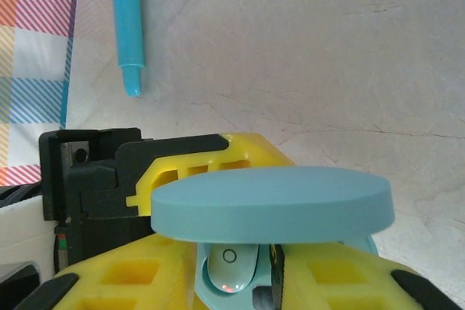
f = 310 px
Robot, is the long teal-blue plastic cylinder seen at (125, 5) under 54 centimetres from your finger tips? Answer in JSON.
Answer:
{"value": true}
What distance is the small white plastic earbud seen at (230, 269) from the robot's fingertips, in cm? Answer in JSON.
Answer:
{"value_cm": 1.1}
